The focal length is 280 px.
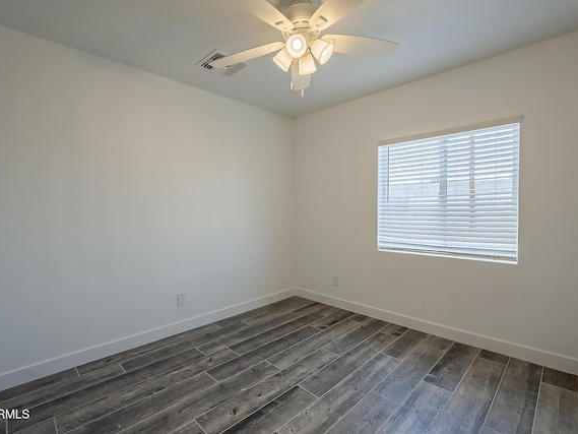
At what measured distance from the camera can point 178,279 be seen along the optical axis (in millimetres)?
2884

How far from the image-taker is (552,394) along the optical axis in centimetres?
195

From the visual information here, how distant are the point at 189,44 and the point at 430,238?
2844mm

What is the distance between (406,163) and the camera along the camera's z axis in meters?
3.08

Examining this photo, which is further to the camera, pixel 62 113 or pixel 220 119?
pixel 220 119

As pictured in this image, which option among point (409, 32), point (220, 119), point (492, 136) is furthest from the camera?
point (220, 119)

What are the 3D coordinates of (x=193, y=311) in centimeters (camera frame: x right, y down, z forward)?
(-103, 102, 299)

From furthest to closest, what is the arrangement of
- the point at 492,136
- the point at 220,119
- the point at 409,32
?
the point at 220,119, the point at 492,136, the point at 409,32

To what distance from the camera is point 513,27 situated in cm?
206

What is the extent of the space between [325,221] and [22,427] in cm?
321

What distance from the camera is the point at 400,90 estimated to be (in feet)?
9.92

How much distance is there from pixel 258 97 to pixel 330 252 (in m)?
2.13

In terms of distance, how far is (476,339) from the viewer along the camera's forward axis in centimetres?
260

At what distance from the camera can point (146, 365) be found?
2.29 meters

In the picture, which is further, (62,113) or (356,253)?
(356,253)

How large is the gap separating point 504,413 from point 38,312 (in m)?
3.31

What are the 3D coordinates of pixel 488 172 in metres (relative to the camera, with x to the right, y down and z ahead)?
(1.78, -0.40, 2.56)

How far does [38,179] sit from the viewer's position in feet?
6.86

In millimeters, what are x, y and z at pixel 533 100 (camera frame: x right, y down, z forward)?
(1969, -942, 2317)

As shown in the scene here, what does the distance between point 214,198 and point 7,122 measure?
5.81ft

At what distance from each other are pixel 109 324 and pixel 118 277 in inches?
16.1

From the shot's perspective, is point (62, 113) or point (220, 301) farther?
point (220, 301)

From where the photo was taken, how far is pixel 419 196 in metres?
3.01
